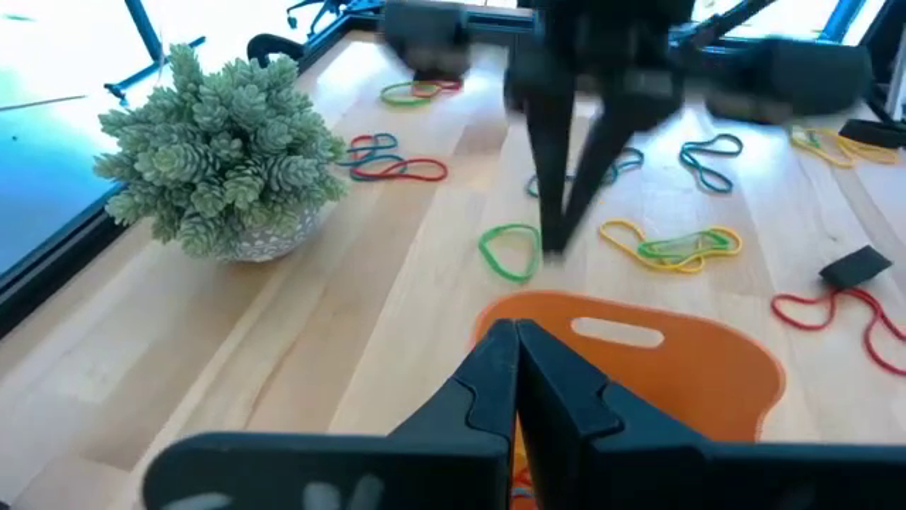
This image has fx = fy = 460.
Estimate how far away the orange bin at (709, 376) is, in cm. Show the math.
Actual size ≈ 13.4 cm
Edges: (508, 297), (773, 405)
Size in the image = √((773 - 508)² + (405 - 297)²) = 286 px
Depth = focal length · actual size / size in the image = 460 · 13.4 / 286 = 21.6 cm
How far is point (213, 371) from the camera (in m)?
0.29
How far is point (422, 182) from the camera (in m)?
0.44
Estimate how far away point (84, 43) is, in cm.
269.9
